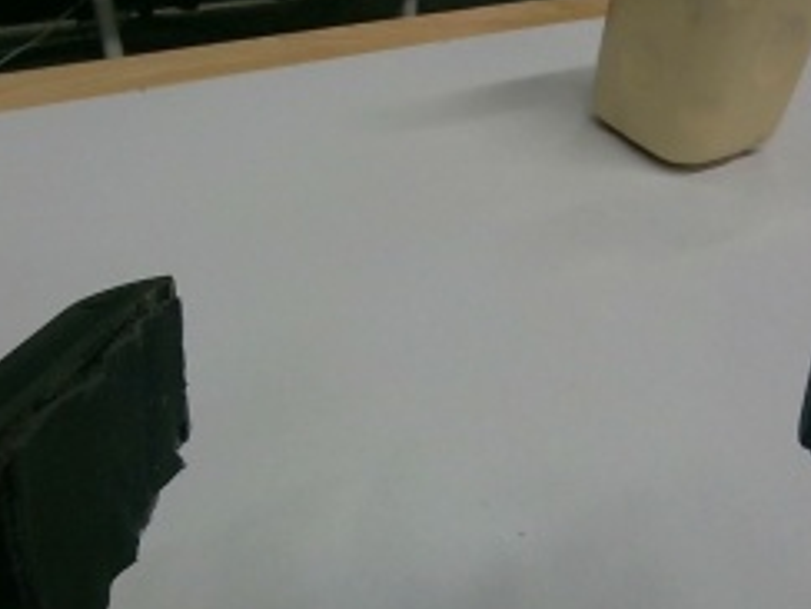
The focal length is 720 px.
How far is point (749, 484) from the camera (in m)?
0.227
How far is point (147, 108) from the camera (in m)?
0.385
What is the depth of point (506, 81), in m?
0.444
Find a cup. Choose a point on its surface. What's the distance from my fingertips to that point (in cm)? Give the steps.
Where the fingertips would meet: at (490, 341), depth ~ 11.4 cm
Cup: at (719, 28), depth ~ 32.3 cm
Ahead = object depth - fingertip depth = 32.3 - 11.4 = 20.9 cm
Right of the fingertips ~ 12.1 cm
Down from the fingertips ~ -12.7 cm
Distance = sqrt(ahead**2 + right**2 + down**2) = sqrt(20.9**2 + 12.1**2 + (-12.7)**2) = 27.3 cm
